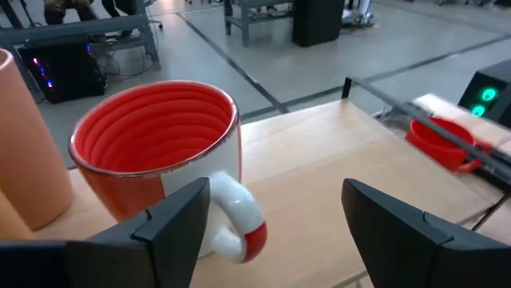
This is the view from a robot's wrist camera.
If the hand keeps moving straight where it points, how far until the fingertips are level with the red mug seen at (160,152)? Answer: about 3.0 inches
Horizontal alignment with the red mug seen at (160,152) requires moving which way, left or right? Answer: left
